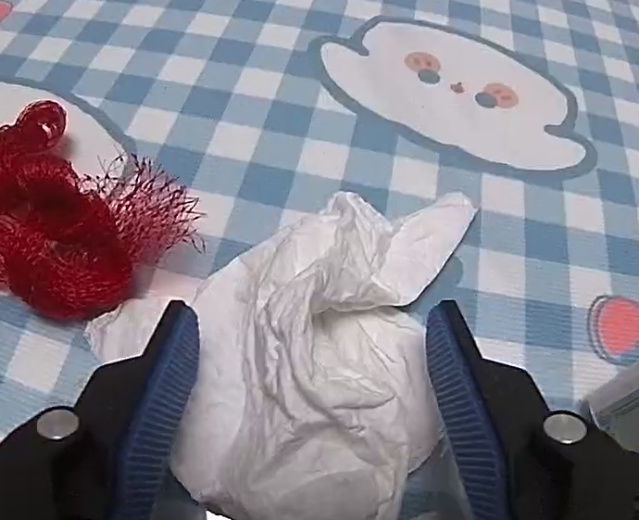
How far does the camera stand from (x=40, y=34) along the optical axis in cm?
20.6

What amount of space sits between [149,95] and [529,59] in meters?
0.15

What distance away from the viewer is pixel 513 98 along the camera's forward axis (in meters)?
0.20

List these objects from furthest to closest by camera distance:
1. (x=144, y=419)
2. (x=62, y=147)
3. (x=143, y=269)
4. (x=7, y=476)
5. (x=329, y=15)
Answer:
(x=329, y=15) → (x=62, y=147) → (x=143, y=269) → (x=144, y=419) → (x=7, y=476)

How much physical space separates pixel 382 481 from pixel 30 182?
0.362ft

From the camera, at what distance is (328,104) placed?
19.4 cm

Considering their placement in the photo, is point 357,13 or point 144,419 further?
point 357,13

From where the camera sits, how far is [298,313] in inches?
4.86

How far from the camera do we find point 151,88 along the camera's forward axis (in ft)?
0.63

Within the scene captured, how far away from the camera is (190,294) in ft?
0.50

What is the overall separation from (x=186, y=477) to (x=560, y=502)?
0.268ft

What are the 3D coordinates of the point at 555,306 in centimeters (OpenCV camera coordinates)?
(6.9, 1.5, 15.8)

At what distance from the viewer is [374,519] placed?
0.350 feet

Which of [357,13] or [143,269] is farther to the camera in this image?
[357,13]

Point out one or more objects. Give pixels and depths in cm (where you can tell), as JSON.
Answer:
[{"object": "crumpled white tissue", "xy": [323, 388], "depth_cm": 11.4}, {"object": "red mesh net", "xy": [55, 221]}]

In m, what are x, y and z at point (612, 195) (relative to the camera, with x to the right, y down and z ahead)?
(0.104, -0.020, 0.183)

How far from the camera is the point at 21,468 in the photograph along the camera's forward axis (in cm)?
6.8

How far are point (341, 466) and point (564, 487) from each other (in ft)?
0.16
